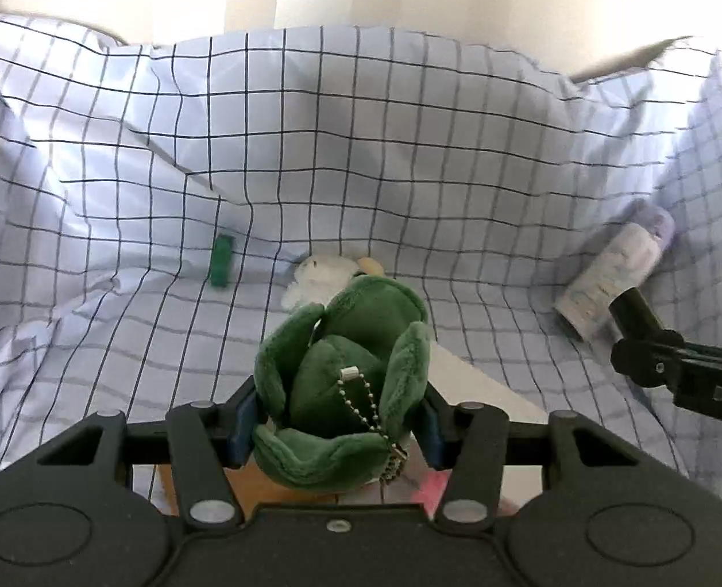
the checked cloth at (337, 152) vs point (474, 501) farther: The checked cloth at (337, 152).
point (27, 126) depth: 280 millimetres.
depth order point (95, 156) vs point (501, 158) - farther: Point (501, 158).
